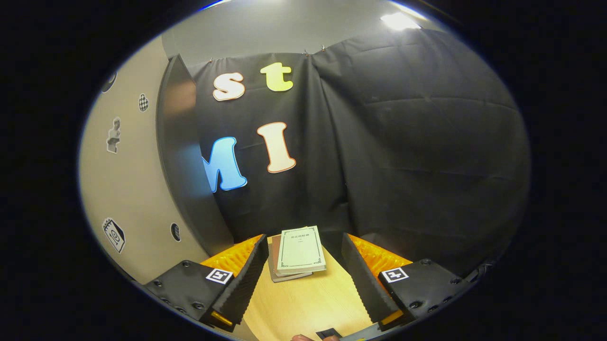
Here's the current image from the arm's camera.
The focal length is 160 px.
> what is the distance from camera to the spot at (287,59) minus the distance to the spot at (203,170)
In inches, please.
12in
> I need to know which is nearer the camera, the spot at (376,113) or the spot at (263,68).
the spot at (376,113)
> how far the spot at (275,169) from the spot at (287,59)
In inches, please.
36in
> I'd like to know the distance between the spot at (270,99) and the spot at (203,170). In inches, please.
23in
